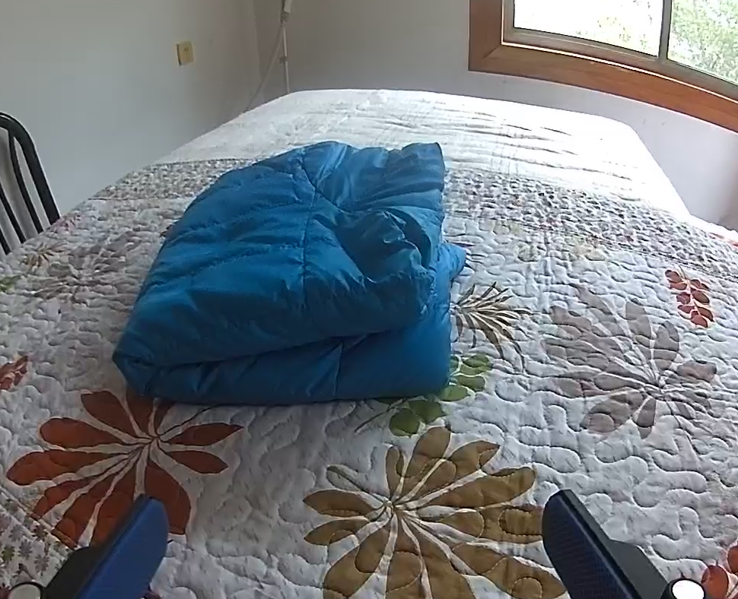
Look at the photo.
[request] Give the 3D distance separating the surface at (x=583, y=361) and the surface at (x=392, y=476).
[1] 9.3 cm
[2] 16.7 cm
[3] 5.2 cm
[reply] [2]
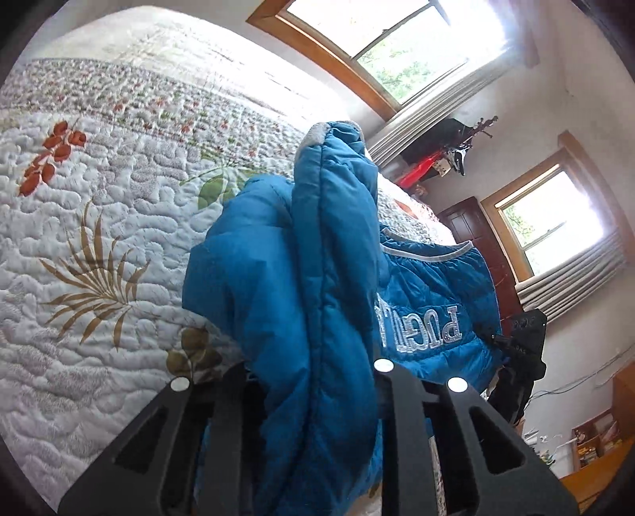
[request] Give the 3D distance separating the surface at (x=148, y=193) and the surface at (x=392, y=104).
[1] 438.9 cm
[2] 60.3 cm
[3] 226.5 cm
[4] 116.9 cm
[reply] [3]
